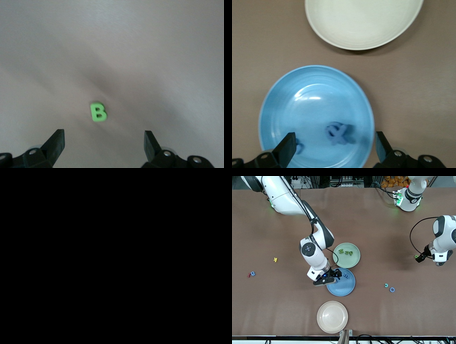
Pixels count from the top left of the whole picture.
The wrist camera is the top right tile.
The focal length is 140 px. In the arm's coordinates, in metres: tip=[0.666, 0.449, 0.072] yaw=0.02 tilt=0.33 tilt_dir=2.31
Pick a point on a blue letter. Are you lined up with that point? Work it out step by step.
Blue letter: at (337, 134)
Where the gripper would land: (345, 125)
Offset right in the image ≈ -0.014 m
Offset up in the image ≈ -0.015 m
Image right, in the arm's axes = (cos(yaw), sin(yaw)) = (cos(0.02), sin(0.02)) = (1.000, 0.020)
Image up, in the arm's axes = (-sin(yaw), cos(yaw)) = (-0.020, 1.000)
Move = offset right × image right + offset up × image up = -0.014 × (1.000, 0.020) + (-0.015) × (-0.020, 1.000) = (-0.014, -0.015) m
New position = tip + move = (0.666, 0.449) + (-0.014, -0.015) = (0.652, 0.434) m
Length of the move = √((-0.014)² + (-0.015)²) = 0.021 m
Lined up (within 0.02 m)? 0.021 ≥ 0.02, so no
